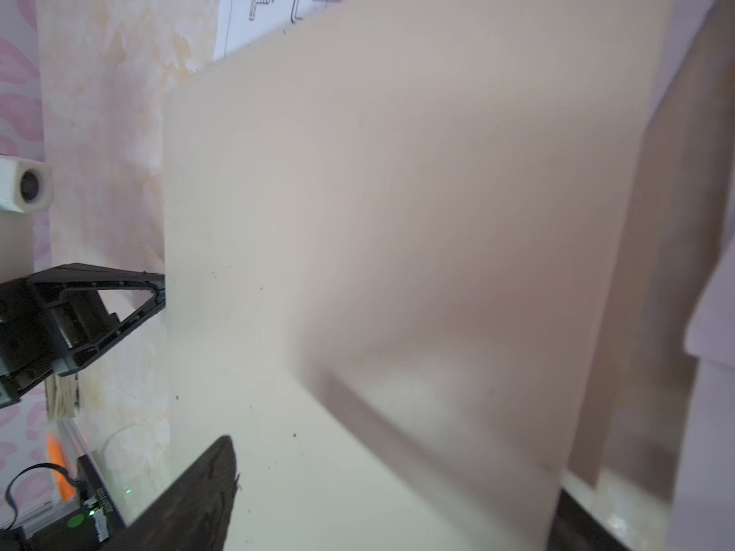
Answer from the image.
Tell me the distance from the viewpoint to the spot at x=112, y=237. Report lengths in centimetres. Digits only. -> 30.2
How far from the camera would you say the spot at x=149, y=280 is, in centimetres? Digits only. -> 22.1
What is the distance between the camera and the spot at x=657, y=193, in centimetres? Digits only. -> 8.0
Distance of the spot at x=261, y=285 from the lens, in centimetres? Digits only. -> 12.9
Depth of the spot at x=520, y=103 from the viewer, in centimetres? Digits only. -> 6.9
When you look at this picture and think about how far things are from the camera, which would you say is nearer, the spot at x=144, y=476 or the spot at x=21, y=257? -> spot at x=21, y=257
